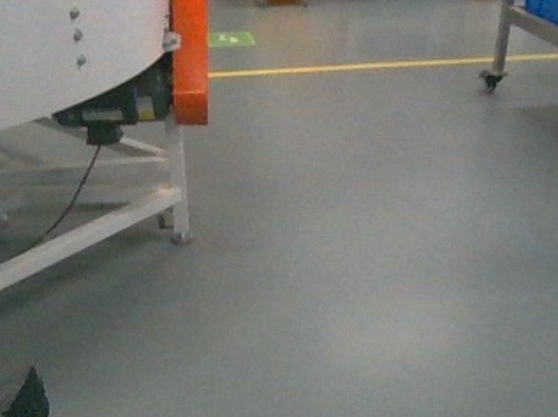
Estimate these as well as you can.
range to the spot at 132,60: 59 in
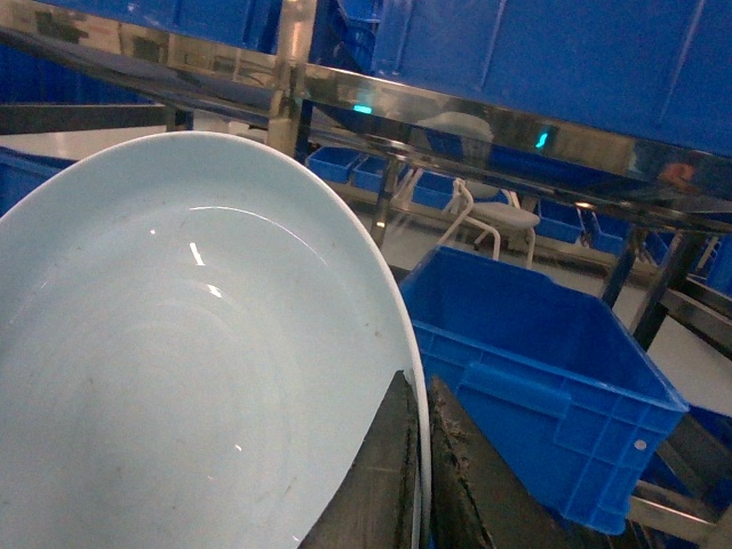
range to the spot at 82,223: 6 in
